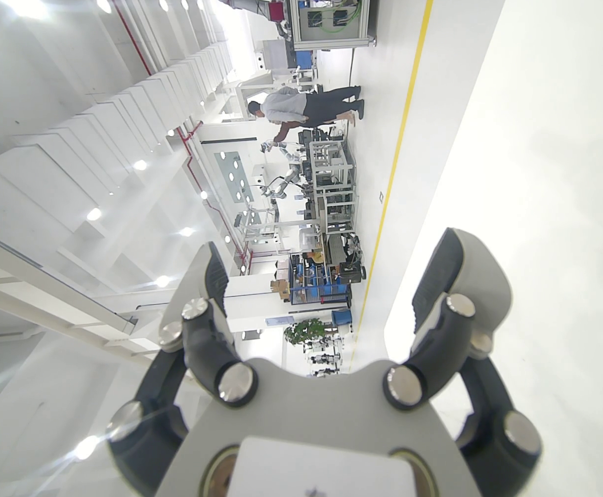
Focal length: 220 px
(1) Say the depth of the spot at x=274, y=193. Give it in metres.
Solution: 4.06
(2) Please report the distance between the lens and the spot at x=193, y=217. Give it in metres.
Solution: 5.89
(3) hey which is further back, the spot at x=225, y=68 or the spot at x=411, y=285
Solution: spot at x=225, y=68
(4) Depth reading at the spot at x=528, y=344? Give it in metres.
Solution: 0.23
